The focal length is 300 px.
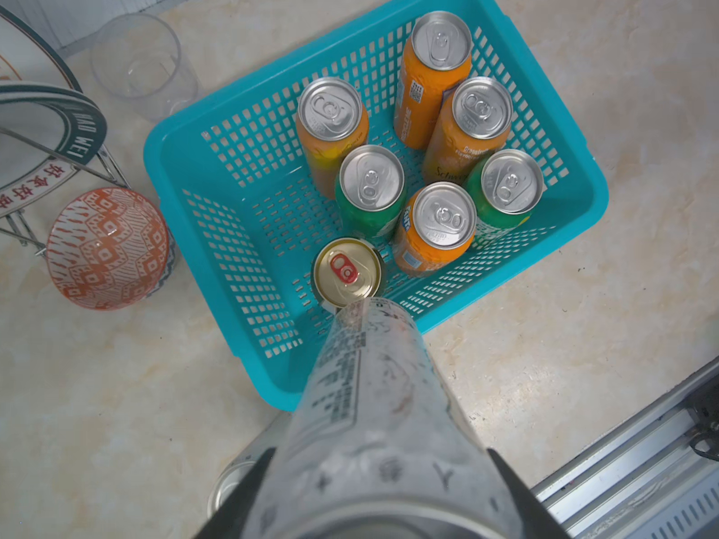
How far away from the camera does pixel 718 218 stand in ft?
1.215

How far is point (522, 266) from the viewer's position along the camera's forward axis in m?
0.256

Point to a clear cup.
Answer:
[139, 61]

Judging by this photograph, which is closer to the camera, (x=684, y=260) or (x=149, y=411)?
(x=149, y=411)

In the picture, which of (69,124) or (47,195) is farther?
(47,195)

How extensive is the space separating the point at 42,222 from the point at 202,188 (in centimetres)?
21.8

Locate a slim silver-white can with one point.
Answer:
[373, 386]

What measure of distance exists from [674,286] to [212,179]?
555 mm

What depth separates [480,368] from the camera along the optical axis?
343 mm

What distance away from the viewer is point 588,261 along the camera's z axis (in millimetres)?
362

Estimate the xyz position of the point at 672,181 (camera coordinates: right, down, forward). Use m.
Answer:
(0.403, -0.106, 0.377)

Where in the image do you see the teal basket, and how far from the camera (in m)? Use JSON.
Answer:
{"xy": [162, 177], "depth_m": 0.268}

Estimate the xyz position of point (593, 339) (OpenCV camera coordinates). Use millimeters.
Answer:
(282, 79, 348)

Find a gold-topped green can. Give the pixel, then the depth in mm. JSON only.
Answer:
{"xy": [348, 270], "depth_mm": 244}

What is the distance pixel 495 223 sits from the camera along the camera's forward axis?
0.262 metres

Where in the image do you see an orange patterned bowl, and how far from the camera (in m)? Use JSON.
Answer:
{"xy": [107, 247], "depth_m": 0.347}

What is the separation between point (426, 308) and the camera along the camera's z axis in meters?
0.261

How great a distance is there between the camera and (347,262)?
24.5 cm

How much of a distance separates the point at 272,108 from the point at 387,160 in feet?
0.433

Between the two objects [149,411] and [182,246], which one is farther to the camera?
[149,411]

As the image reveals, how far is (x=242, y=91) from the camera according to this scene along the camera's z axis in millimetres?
281

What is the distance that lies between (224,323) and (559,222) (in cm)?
31.2
